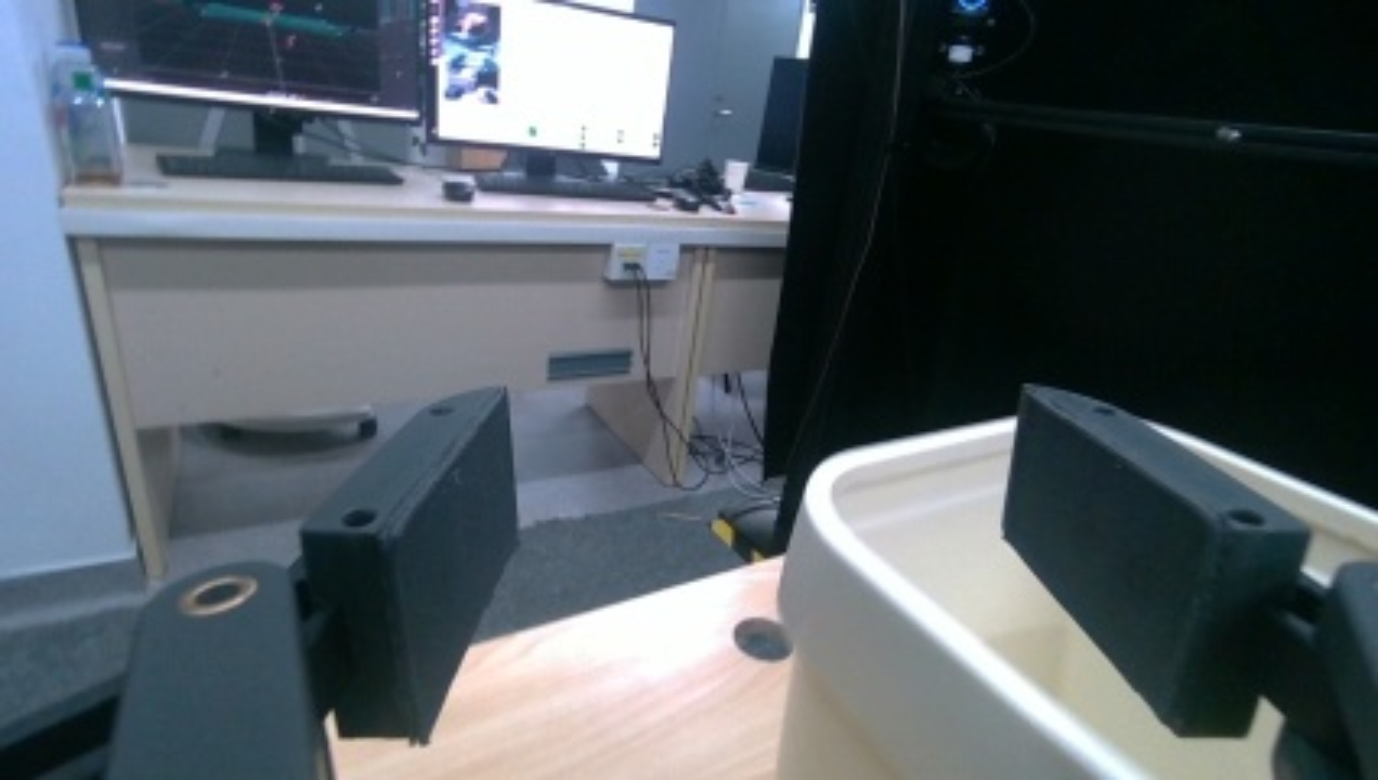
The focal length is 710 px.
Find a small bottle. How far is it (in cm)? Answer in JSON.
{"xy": [89, 125], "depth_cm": 110.6}
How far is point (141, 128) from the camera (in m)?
1.650
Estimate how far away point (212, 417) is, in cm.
132.1
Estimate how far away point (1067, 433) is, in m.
0.090
